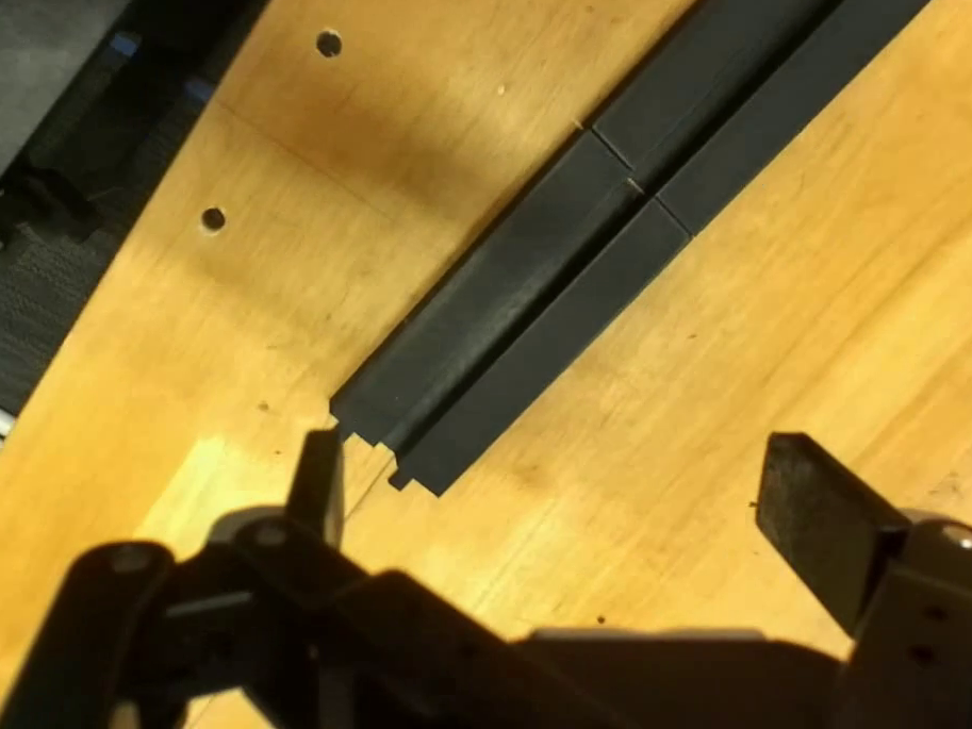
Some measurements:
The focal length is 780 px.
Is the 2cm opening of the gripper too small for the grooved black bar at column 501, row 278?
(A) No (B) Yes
B
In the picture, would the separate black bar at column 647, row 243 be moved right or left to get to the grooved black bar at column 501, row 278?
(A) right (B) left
B
